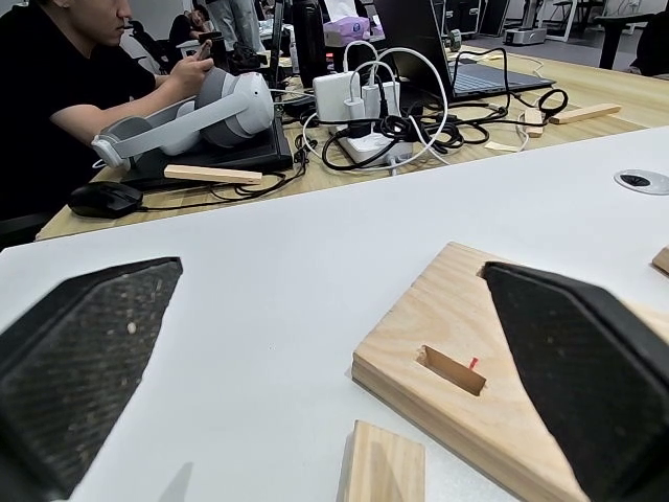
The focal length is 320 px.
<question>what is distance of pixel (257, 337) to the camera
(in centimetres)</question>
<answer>23.8 cm</answer>
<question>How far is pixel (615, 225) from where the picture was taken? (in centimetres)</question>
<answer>29.6 cm</answer>
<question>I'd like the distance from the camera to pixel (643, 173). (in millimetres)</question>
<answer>364 mm</answer>
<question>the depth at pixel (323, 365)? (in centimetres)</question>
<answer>21.5 cm</answer>
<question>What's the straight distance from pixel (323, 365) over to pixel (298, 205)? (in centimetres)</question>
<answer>22.3 cm</answer>
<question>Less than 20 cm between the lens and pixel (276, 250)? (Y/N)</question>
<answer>N</answer>
